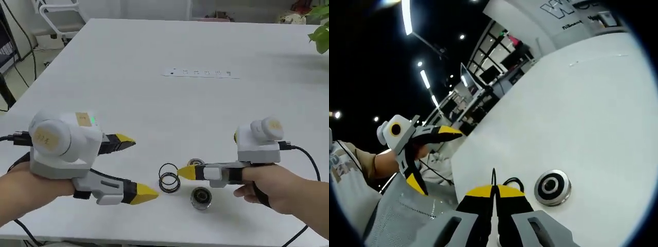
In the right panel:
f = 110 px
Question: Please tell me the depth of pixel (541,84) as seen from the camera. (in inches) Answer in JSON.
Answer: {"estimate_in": 14.3}

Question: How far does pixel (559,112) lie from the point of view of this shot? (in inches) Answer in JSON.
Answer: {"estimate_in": 7.6}

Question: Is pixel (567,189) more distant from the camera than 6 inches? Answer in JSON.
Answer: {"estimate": false}

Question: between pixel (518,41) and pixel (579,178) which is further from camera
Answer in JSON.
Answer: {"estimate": "pixel (518,41)"}

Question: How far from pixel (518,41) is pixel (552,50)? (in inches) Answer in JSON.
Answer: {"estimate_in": 29.6}

